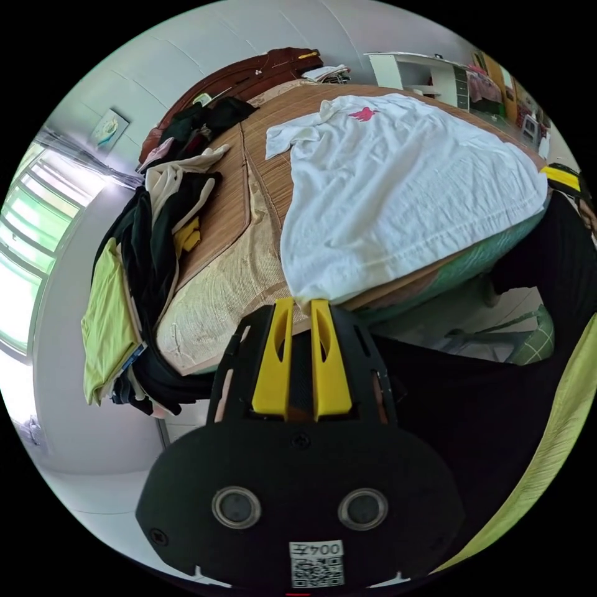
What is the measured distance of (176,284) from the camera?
0.331m

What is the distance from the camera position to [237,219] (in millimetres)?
305

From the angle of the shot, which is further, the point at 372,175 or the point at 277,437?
the point at 372,175

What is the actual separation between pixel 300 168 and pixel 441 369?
1.258ft

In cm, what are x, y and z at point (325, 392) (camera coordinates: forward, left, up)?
(6.6, -1.0, -3.6)

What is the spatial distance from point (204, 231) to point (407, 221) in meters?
0.408

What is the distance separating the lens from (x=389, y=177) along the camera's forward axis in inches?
7.12

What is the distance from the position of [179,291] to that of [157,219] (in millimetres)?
217

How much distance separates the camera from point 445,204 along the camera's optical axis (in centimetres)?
13.7

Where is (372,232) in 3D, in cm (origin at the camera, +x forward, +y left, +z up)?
(16.0, -7.3, 7.2)

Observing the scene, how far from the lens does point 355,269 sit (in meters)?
0.149

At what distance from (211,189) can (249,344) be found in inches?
20.45

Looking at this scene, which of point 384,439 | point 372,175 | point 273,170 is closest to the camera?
point 384,439

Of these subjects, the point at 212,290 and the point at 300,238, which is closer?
the point at 300,238

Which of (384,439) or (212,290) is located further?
(212,290)

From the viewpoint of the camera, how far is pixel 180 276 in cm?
34.0

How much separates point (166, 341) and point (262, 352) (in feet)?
0.919

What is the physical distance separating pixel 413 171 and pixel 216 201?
1.470 ft

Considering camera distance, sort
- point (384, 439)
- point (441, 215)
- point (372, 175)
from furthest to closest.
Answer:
point (372, 175) > point (441, 215) > point (384, 439)

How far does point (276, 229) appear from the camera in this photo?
0.228 m

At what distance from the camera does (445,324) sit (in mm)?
580

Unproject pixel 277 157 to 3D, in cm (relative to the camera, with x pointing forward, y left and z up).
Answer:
(34.8, 5.9, 37.1)

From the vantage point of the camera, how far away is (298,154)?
30.9 centimetres
